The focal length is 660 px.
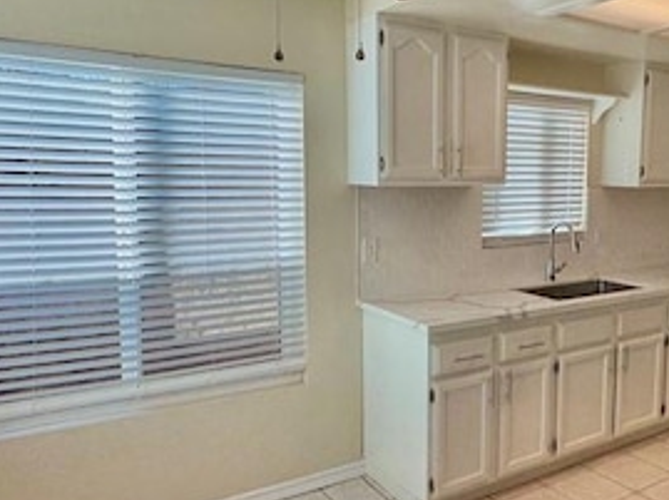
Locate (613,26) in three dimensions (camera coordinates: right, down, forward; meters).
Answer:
(1.30, -1.04, 2.87)

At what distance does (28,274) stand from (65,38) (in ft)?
2.95

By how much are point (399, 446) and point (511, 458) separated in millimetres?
551

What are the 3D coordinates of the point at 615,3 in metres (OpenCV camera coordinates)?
(1.12, -0.98, 2.45)

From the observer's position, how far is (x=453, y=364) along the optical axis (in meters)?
2.92

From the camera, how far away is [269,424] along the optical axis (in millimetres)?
3246

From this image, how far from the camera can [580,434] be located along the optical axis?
3.29 meters

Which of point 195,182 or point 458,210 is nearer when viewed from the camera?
point 195,182

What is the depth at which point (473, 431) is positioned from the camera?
3.00 meters

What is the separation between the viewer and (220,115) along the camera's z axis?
3.00m

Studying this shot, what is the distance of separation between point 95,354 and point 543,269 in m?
2.40

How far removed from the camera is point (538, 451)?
10.4 feet

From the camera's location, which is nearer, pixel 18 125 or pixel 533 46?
pixel 18 125

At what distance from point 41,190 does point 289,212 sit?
0.99 metres

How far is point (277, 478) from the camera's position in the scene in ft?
10.8

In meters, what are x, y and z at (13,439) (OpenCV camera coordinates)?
(-1.17, 0.72, 2.81)

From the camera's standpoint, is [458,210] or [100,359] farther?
[458,210]

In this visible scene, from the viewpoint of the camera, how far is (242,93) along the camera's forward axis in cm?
304

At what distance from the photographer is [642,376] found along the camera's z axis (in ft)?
11.3

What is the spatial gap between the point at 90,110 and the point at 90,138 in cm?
10

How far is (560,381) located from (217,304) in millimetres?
1692
